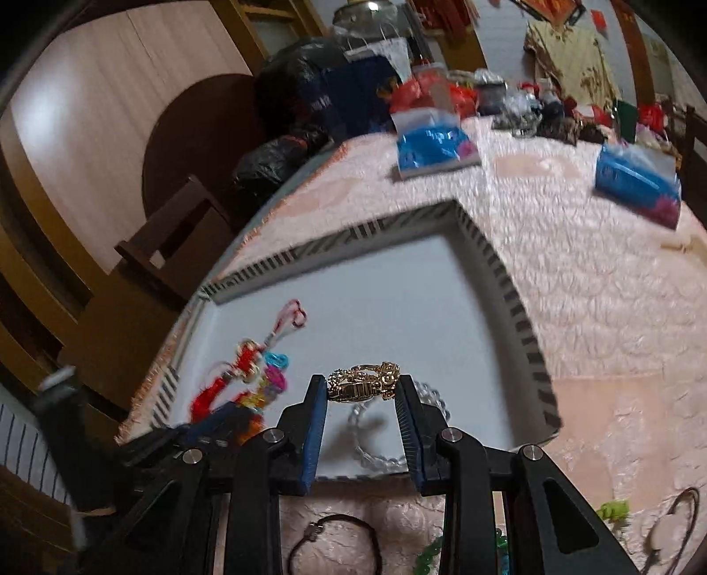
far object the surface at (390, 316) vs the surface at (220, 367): The surface at (220, 367).
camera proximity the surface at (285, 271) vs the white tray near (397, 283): The white tray near (397, 283).
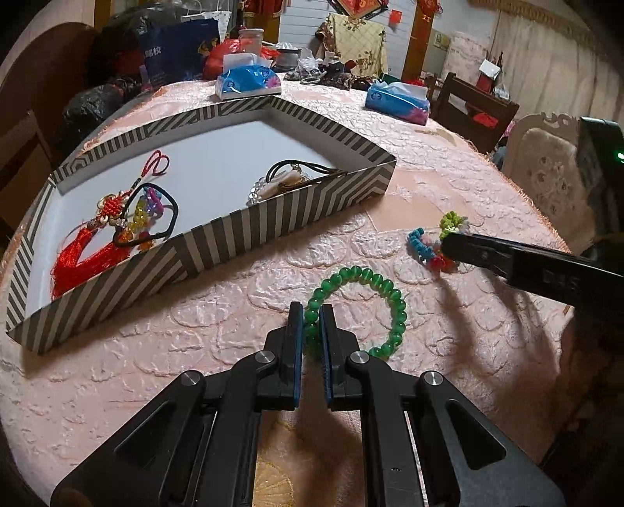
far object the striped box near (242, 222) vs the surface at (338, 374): The striped box near (242, 222).
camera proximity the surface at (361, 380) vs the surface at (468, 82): The surface at (361, 380).
